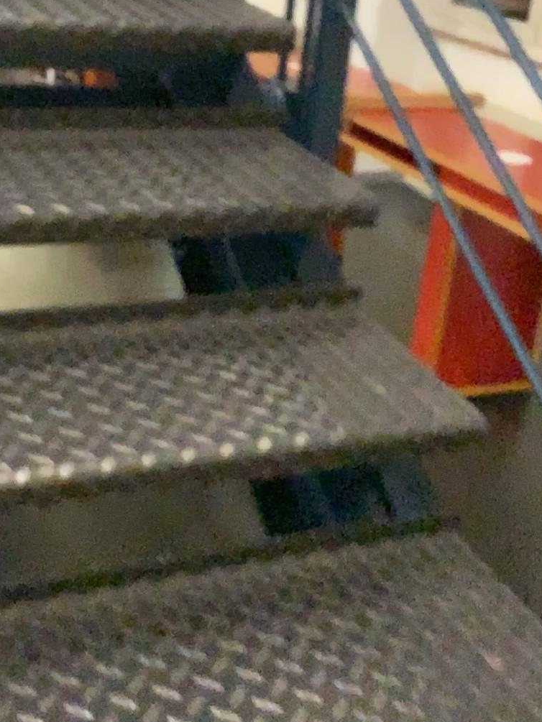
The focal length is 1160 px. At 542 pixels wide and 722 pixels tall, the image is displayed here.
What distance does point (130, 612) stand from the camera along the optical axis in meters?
1.24

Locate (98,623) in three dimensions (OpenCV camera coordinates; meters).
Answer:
(-0.18, 0.27, 1.22)

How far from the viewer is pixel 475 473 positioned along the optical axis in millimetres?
3652

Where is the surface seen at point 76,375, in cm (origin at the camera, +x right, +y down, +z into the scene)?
(-22, 2, 133)

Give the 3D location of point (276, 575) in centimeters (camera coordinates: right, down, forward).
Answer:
(0, 24, 134)

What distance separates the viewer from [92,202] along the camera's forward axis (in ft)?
4.58

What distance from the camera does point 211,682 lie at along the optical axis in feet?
3.80

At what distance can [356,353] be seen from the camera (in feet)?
4.90

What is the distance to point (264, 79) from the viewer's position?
6.08ft

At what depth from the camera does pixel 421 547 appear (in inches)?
56.0

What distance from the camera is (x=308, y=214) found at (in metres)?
1.52

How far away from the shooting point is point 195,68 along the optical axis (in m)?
1.80
